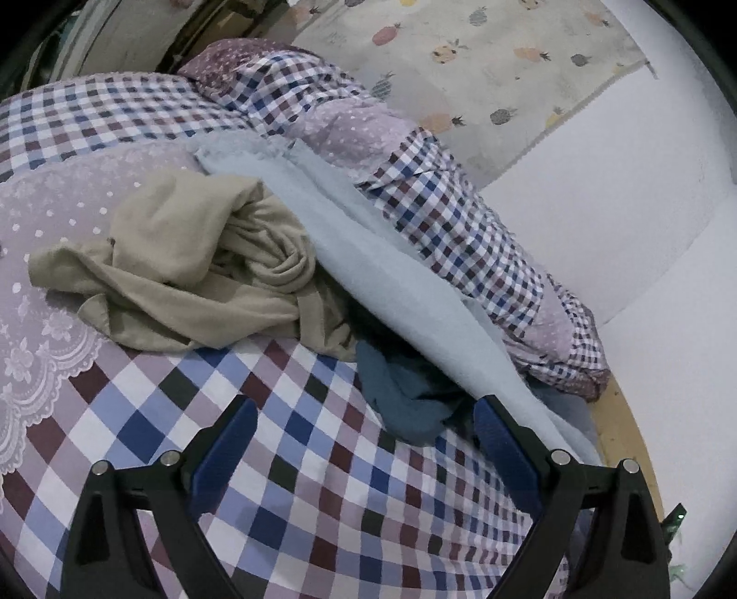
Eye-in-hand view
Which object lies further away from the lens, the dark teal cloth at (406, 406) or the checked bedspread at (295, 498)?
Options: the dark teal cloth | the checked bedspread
the dark teal cloth
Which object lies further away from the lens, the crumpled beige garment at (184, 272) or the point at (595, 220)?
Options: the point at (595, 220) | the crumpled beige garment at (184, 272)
the point at (595, 220)
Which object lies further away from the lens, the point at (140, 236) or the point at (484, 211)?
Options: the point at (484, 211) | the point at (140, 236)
the point at (484, 211)
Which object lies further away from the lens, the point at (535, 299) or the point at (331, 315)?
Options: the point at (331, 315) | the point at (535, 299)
the point at (535, 299)
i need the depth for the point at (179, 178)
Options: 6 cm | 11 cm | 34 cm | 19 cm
19 cm
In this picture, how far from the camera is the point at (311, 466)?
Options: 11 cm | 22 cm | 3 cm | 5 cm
22 cm
